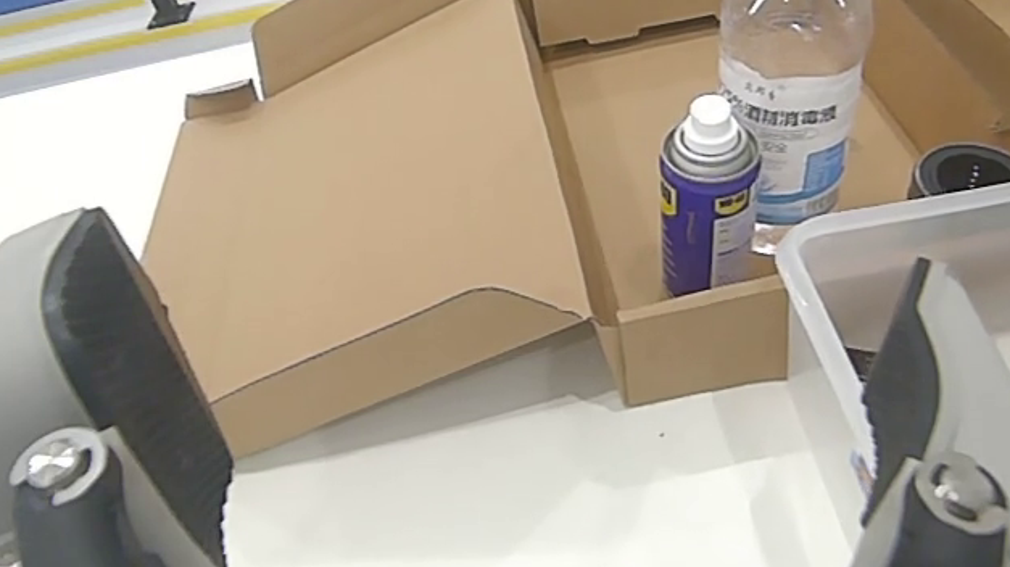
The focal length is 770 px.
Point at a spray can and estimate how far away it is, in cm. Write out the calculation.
Pixel: (709, 190)
Endpoints: (660, 196), (752, 193)
Size in pixels = √((752 - 660)² + (196 - 193)²) = 92 px
Physical size ≈ 4.0 cm
Depth = focal length · physical size / size in pixels = 770 · 4.0 / 92 = 33.5 cm
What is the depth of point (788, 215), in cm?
38.4
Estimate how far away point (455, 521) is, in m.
0.339
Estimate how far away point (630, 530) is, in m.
0.325
